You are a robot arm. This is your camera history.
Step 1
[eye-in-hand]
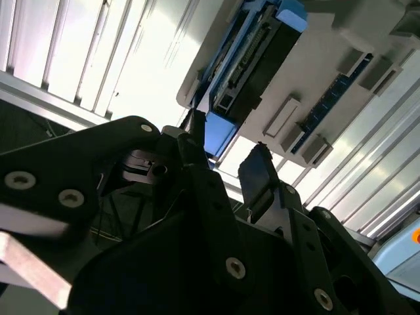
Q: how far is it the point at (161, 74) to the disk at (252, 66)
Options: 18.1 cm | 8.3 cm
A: 18.1 cm
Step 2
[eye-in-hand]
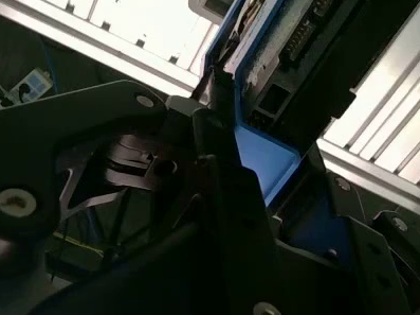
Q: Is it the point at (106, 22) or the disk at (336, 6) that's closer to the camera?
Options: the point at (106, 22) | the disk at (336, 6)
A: the disk at (336, 6)
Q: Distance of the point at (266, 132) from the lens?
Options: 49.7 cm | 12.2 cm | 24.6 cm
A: 12.2 cm
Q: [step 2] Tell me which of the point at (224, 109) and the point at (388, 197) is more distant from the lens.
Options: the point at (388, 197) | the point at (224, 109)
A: the point at (388, 197)
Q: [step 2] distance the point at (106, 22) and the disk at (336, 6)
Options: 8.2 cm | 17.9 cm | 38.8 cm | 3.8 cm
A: 38.8 cm
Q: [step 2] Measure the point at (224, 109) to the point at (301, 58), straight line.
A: 2.7 cm
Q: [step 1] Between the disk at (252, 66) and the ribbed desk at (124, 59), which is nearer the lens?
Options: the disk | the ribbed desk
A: the disk
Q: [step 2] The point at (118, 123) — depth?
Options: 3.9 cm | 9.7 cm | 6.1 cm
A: 9.7 cm
